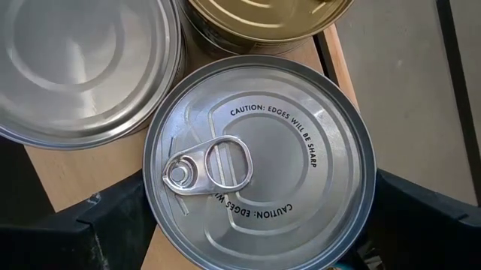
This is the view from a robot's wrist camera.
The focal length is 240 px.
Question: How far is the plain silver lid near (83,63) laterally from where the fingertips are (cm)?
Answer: left 6.8 centimeters

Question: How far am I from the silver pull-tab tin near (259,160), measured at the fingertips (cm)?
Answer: 2.2 centimeters

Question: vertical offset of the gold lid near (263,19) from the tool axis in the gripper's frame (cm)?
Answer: up 6.5 centimeters

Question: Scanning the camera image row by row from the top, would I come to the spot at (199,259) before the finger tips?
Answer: no

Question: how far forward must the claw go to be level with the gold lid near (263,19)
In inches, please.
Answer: 0.4 inches

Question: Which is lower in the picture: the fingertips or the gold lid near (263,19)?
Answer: the fingertips

